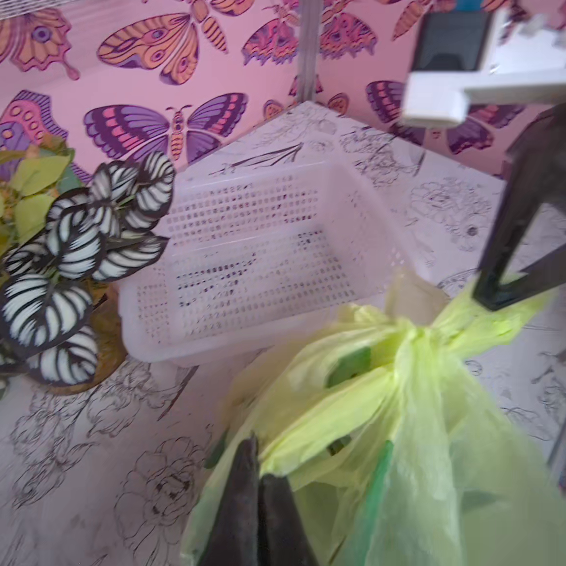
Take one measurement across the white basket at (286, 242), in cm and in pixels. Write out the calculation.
True size ~ 35.5 cm
Edge pixels: (119, 289), (393, 221)
Size in the image = sqrt((393 - 119)**2 + (289 - 221)**2) = 282 px
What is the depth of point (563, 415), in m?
0.387
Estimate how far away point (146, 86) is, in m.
0.609
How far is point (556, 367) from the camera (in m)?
0.422
